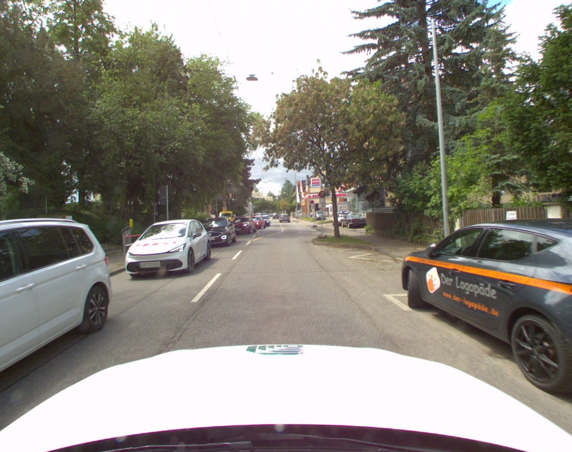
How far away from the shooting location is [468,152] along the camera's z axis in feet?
38.8

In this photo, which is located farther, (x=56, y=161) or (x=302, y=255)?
(x=56, y=161)

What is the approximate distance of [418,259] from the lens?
18.2 ft

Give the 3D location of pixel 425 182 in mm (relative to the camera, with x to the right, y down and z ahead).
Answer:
(5087, -1596, 13021)

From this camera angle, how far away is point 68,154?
51.3 ft

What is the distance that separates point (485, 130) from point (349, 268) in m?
6.16

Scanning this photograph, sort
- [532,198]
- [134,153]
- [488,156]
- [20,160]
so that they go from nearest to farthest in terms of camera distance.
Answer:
1. [532,198]
2. [488,156]
3. [20,160]
4. [134,153]

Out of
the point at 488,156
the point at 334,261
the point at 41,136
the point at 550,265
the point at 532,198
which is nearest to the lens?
the point at 550,265

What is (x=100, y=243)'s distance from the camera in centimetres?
537

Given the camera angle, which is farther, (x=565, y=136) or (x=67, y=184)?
(x=67, y=184)

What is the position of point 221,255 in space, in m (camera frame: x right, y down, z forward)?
(-2.54, 1.11, 13.44)

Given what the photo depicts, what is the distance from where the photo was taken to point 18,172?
13751 mm

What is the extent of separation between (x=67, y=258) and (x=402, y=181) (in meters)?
12.7

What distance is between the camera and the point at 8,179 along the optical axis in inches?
568

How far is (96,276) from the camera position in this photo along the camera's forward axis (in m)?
4.93

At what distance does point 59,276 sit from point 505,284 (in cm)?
487

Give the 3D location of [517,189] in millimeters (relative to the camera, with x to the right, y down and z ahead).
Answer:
(8029, -1279, 12544)

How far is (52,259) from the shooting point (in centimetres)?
405

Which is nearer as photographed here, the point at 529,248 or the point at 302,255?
the point at 529,248

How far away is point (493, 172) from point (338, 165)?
6289mm

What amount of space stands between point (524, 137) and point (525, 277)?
17.1ft

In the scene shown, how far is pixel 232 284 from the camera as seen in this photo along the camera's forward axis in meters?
7.53

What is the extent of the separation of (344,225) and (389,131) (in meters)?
16.3
